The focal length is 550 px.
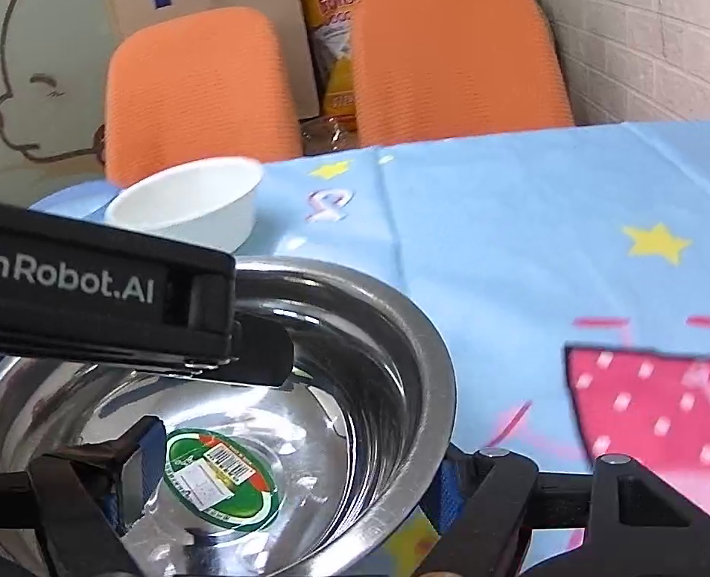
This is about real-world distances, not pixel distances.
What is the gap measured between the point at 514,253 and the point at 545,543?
20.4 cm

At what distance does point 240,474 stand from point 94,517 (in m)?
0.082

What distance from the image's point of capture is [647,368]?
232mm

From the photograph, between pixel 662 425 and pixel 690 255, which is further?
pixel 690 255

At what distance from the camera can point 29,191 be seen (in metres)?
1.498

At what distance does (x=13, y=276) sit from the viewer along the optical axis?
0.226 feet

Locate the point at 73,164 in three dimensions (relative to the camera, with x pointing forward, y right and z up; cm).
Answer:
(146.5, -82.0, 37.1)

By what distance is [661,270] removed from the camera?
294 millimetres

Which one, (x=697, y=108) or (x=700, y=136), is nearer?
(x=700, y=136)

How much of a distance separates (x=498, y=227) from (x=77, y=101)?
141.6 cm

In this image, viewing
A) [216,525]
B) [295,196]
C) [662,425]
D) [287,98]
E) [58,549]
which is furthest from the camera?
[287,98]

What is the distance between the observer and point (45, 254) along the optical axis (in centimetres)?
7.3

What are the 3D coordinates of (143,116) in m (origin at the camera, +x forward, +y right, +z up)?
(0.897, -0.365, 0.304)

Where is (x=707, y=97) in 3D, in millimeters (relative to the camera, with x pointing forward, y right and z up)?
(624, 495, 258)

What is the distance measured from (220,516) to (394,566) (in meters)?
0.070

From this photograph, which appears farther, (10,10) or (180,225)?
(10,10)

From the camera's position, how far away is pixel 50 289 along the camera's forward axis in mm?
73

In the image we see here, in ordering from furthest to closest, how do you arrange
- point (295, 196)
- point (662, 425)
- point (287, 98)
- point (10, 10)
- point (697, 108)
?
point (10, 10) → point (287, 98) → point (697, 108) → point (295, 196) → point (662, 425)

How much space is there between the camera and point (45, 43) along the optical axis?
1271mm

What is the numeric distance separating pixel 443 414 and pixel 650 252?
0.844ft

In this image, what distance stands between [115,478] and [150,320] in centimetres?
3.3

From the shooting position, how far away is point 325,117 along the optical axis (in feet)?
3.780

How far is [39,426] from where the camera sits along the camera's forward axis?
15.2 centimetres
